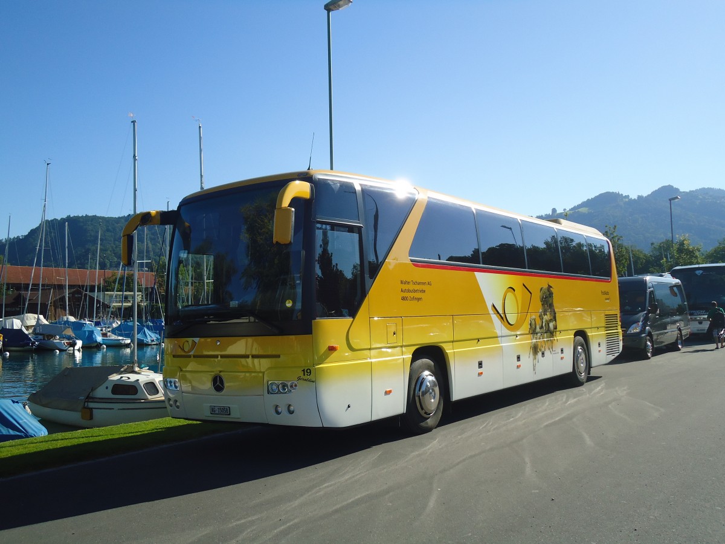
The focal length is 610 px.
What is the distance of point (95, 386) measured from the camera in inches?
818

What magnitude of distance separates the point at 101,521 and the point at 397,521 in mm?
2727

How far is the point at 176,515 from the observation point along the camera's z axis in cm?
577

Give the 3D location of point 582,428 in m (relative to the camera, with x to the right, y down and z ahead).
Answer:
(3.35, 2.39, 9.35)

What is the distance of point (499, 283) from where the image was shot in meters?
11.9

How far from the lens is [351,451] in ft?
27.6

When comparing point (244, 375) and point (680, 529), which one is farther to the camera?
point (244, 375)

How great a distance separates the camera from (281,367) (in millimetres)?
7559

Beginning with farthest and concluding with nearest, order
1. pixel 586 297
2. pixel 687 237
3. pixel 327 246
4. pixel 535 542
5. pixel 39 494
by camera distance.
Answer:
pixel 687 237, pixel 586 297, pixel 327 246, pixel 39 494, pixel 535 542

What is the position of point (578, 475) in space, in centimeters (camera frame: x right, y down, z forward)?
(238, 224, 675)

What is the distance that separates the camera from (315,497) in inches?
245

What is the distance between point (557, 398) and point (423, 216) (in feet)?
18.3

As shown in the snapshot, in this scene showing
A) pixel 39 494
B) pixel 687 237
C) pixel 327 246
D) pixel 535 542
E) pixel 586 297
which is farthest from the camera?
pixel 687 237

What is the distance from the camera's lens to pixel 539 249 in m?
13.7

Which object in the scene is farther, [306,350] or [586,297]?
[586,297]

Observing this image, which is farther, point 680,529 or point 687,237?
point 687,237

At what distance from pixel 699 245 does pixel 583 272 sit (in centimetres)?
6257

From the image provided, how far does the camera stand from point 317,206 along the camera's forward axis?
788cm

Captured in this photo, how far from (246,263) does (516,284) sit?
6505 millimetres

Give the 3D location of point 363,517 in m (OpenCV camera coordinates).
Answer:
(0.01, 2.20, 5.50)

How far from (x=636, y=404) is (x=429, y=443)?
5.08 m

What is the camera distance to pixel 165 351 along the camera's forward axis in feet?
28.2

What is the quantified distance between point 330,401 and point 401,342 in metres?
1.74
